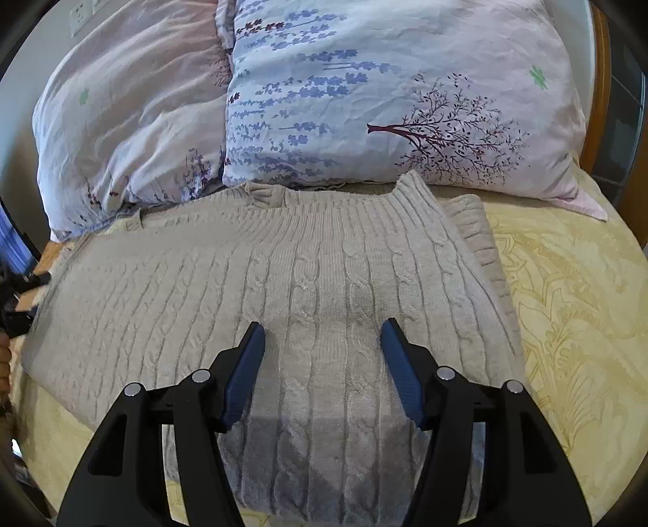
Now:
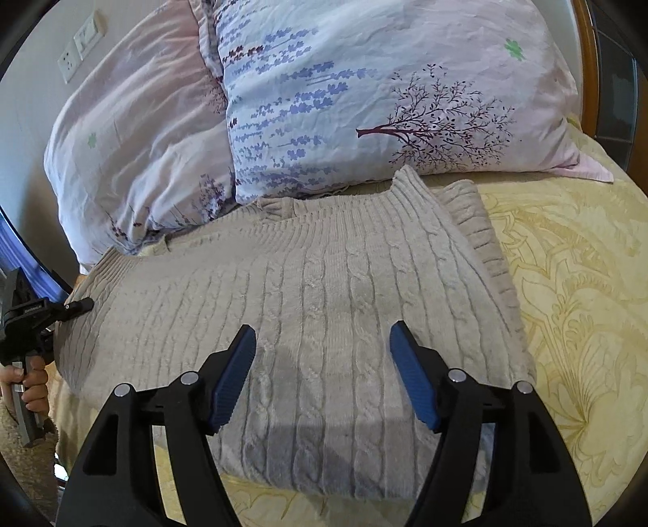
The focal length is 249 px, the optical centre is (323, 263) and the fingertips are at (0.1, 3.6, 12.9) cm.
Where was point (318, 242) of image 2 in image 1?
[310, 238]
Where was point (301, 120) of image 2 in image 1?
[309, 105]
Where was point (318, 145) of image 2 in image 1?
[324, 134]
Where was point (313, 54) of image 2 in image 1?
[337, 39]
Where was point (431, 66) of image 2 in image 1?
[456, 76]
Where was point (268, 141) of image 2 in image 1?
[270, 122]
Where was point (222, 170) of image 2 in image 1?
[212, 146]
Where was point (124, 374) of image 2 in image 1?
[80, 359]
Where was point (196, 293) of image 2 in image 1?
[165, 277]
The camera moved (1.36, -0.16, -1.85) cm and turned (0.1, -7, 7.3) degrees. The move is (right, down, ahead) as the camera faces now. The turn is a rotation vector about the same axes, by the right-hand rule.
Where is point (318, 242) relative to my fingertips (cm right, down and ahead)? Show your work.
In image 1: (310, 238)
Lens distortion: small
Corrected for the turn = (310, 238) rotated by (-0.1, 7, -7.3) degrees = (337, 238)
Parallax in x = 337 - 318 = 19 px
Pixels from centre = 337 - 323 = 14 px
Depth = (focal length · move right - pixels from centre · move ahead) / parallax = (249 · 1.36 - 14 · (-1.85)) / 19 = (338.64 - (-25.9)) / 19 = 364.54 / 19 = 19.2 cm
Right of the camera = (x - centre x) · depth / focal length = (318 - 323) · 19.2 / 249 = -0.4 cm
Down from the camera = (y - centre y) · depth / focal length = (242 - 263) · 19.2 / 249 = -1.6 cm
Offset = (right, down, depth) - fingertips = (-0.4, -1.6, 19.2) - (0.1, 3.6, 12.9) = (-0.5, -5.2, 6.3) cm
Between the fingers? no
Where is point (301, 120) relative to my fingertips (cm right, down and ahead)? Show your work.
In image 1: (309, 105)
Lens distortion: too large to triangulate
Estimated depth ≈ 19.1 cm
Right of the camera ≈ -1.9 cm
Down from the camera ≈ -12.4 cm
Offset = (right, down, depth) - fingertips = (-1.9, -12.4, 19.1) - (0.1, 3.6, 12.9) = (-2.0, -16.0, 6.2) cm
Between the fingers? no
